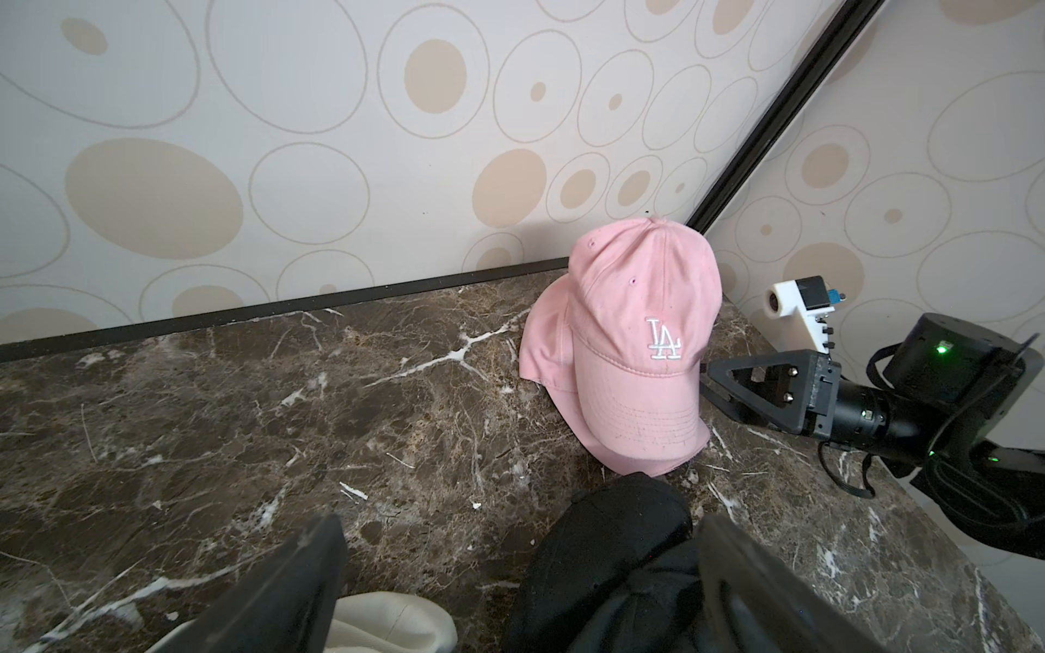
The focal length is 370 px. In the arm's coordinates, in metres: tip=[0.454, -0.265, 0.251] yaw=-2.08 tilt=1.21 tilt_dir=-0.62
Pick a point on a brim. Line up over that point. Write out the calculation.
Brim: at (640, 413)
Where the gripper would land: (430, 616)
Error right in the picture ≈ 0.166 m
Error up in the picture ≈ 0.143 m
Picture right, in the arm's axes = (cos(yaw), sin(yaw)) = (cos(-2.08), sin(-2.08)) = (-0.487, -0.873)
Picture up, in the arm's axes = (-sin(yaw), cos(yaw)) = (0.873, -0.487)
Move = error right × picture right + error up × picture up = 0.166 × (-0.487, -0.873) + 0.143 × (0.873, -0.487) = (0.044, -0.215) m
Goal = tip + move = (0.454, -0.265) + (0.044, -0.215) = (0.498, -0.480) m
Length of the move = √(0.044² + (-0.215)²) = 0.219 m
Already lined up (within 0.02 m)? 0.219 ≥ 0.02, so no
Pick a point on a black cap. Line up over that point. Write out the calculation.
Black cap: at (618, 527)
Where the gripper would land: (430, 616)
Error right in the picture ≈ 0.126 m
Error up in the picture ≈ 0.051 m
Picture right, in the arm's axes = (cos(yaw), sin(yaw)) = (cos(-2.08), sin(-2.08)) = (-0.487, -0.873)
Picture up, in the arm's axes = (-sin(yaw), cos(yaw)) = (0.873, -0.487)
Move = error right × picture right + error up × picture up = 0.126 × (-0.487, -0.873) + 0.051 × (0.873, -0.487) = (-0.017, -0.135) m
Goal = tip + move = (0.454, -0.265) + (-0.017, -0.135) = (0.437, -0.400) m
Length of the move = √((-0.017)² + (-0.135)²) = 0.136 m
Already lined up (within 0.02 m)? 0.136 ≥ 0.02, so no
